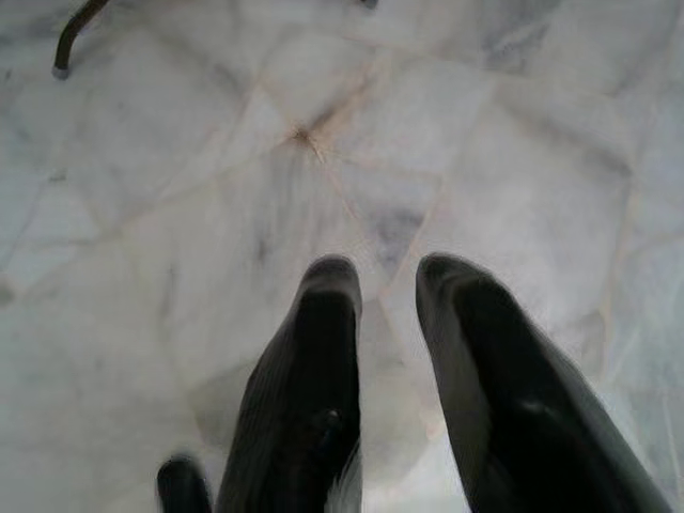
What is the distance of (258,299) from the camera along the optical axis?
0.722 metres

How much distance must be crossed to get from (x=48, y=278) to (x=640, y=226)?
1.054m

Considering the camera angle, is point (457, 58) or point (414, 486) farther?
point (457, 58)

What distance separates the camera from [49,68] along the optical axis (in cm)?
90.1

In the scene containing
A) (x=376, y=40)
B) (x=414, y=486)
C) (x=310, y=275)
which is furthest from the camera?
(x=376, y=40)

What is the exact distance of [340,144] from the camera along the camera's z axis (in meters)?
0.780

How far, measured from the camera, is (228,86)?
0.843 metres

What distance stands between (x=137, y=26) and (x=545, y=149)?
0.857 m

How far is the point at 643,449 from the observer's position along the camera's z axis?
0.612 m

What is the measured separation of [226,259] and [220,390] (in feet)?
0.715

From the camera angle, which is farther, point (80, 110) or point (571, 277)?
point (80, 110)

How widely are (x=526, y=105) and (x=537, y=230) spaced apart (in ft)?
0.809

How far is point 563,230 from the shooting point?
71.5cm

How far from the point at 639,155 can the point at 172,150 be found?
858 millimetres

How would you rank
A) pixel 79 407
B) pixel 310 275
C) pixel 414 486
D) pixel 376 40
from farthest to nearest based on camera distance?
pixel 376 40, pixel 79 407, pixel 414 486, pixel 310 275

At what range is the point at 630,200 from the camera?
733 mm

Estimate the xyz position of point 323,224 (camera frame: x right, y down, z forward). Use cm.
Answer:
(-3.4, -5.1, 74.0)

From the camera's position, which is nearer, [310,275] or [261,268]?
[310,275]

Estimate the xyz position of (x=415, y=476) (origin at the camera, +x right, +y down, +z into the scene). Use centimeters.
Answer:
(10.6, 32.6, 63.6)

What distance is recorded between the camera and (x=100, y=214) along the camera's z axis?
2.697ft

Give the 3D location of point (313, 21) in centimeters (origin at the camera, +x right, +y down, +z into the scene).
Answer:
(-5.8, -46.5, 85.5)

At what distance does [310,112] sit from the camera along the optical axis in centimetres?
80.5

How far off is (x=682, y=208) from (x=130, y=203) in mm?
976
